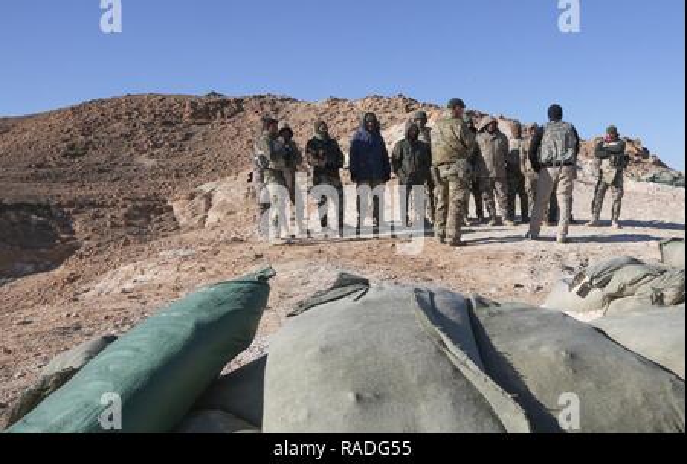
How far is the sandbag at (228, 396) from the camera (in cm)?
315.8
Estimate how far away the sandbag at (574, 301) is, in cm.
462.9
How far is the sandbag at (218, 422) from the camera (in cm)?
297.1
